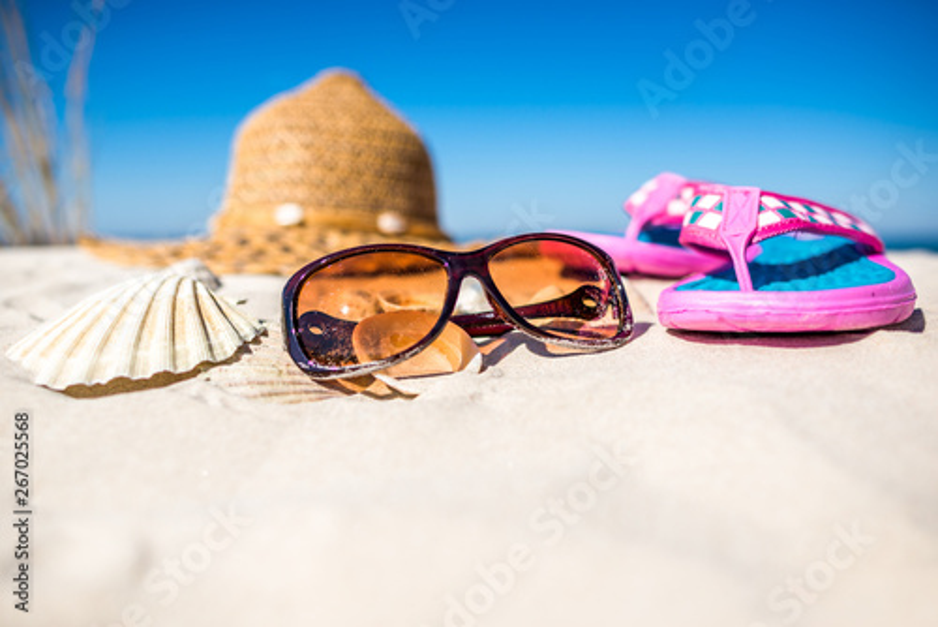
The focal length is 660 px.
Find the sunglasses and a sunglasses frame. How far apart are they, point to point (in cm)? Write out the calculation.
Sunglasses: pixel (426, 301), depth ≈ 28.2 cm
Sunglasses frame: pixel (451, 297), depth ≈ 26.4 cm
Offset across the image ≈ 1.1 cm
Depth offset = 28.2 − 26.4 = 1.8 cm
Total distance = √(offset across the image² + depth offset²) = √(1.1² + 1.8²) = 2.1 cm
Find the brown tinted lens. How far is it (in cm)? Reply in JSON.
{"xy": [368, 306], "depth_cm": 27.9}
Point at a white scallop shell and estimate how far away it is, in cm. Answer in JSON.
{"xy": [136, 331], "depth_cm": 24.1}
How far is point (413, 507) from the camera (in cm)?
17.0
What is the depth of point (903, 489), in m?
0.16
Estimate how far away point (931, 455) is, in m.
0.17
